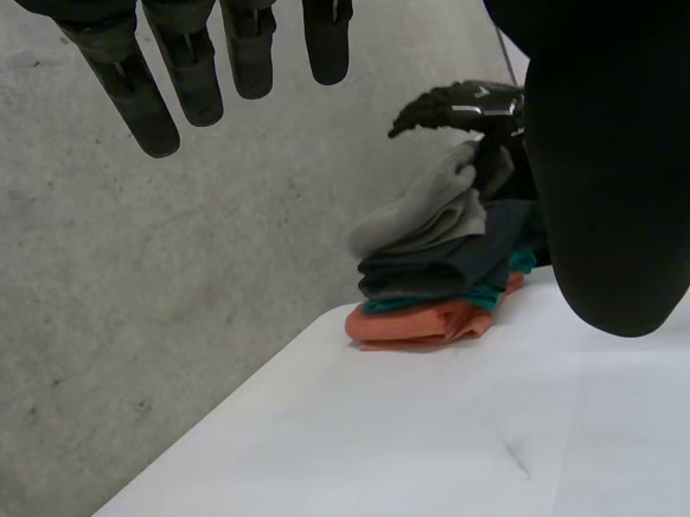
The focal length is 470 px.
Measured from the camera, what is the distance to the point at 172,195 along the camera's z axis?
2.493 ft

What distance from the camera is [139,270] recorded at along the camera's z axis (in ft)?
2.266

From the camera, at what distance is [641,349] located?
44.1 cm

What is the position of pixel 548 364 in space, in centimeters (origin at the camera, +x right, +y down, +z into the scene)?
(21.0, 11.0, 47.9)

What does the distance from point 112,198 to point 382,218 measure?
39.7 cm

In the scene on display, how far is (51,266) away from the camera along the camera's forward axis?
0.598m

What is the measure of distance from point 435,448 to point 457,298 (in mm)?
219

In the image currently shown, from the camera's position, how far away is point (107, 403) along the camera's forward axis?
618 mm

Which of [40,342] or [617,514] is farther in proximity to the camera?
[40,342]

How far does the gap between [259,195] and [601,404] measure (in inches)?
27.31

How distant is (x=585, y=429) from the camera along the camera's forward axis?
37.4 cm

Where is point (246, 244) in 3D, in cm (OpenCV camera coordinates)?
(-18.3, -2.5, 86.1)

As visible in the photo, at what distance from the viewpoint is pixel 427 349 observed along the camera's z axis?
2.026 feet

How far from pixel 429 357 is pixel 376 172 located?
0.760 m

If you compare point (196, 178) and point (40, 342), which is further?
point (196, 178)

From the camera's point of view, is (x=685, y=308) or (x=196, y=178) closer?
(x=685, y=308)

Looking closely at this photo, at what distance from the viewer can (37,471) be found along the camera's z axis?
1.780ft

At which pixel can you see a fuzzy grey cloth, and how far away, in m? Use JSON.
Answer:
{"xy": [429, 211], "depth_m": 0.585}
